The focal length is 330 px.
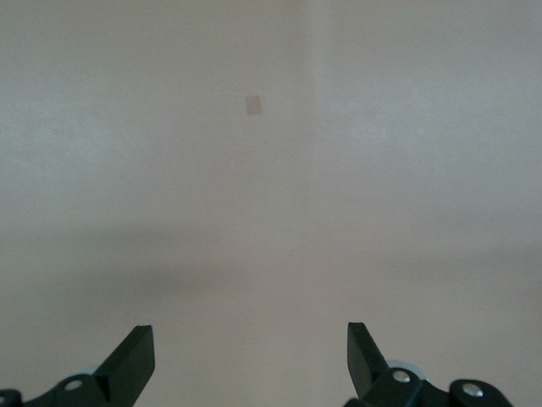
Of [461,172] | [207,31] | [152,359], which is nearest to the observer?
[152,359]

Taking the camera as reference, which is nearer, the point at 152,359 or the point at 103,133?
the point at 152,359

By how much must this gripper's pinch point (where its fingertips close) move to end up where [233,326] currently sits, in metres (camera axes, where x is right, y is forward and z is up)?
(-0.062, 0.422, -0.150)

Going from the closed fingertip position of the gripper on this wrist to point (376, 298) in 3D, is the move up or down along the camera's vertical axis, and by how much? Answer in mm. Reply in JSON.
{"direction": "down", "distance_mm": 103}

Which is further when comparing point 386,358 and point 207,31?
point 386,358

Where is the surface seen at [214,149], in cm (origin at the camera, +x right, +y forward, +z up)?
(-9.9, 54.9, 9.6)

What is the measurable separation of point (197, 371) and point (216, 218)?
285mm

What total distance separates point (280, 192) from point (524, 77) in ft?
1.508

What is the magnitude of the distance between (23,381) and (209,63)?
64.4cm

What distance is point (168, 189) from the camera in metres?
0.554

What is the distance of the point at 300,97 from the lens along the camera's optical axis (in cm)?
54.5

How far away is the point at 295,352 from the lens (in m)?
0.597

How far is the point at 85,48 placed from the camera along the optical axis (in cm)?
52.3

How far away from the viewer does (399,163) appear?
565mm

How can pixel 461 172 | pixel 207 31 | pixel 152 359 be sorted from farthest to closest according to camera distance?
pixel 461 172, pixel 207 31, pixel 152 359

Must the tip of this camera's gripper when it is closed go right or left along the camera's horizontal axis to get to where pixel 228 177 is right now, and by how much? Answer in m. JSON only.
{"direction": "left", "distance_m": 0.066}

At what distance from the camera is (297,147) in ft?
1.820

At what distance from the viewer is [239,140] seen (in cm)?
54.9

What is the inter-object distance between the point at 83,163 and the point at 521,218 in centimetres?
76.8

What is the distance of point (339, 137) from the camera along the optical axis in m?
0.556

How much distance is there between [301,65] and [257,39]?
3.22 inches

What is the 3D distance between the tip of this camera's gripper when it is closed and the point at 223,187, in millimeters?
411

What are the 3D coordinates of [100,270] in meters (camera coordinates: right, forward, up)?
(-0.300, 0.565, -0.110)

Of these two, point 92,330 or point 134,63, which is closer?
point 134,63

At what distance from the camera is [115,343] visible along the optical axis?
1.903ft

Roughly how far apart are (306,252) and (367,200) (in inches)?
5.47

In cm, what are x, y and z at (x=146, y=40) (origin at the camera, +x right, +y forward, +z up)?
(-20.4, 52.5, 26.9)
